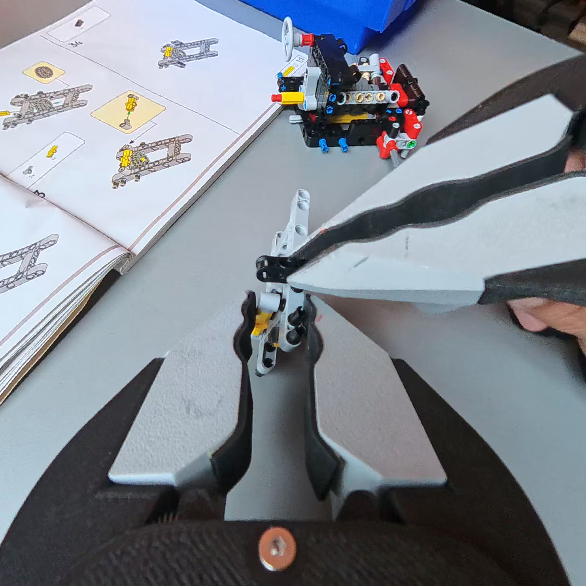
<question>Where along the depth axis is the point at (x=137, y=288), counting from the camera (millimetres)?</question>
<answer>176</answer>
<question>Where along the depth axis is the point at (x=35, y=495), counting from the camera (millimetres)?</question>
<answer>55</answer>
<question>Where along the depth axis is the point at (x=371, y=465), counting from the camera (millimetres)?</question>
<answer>63</answer>
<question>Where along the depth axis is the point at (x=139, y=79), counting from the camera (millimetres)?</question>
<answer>261</answer>
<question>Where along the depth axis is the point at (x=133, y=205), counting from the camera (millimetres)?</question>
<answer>199</answer>
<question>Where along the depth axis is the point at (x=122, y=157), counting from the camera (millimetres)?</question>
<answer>217</answer>
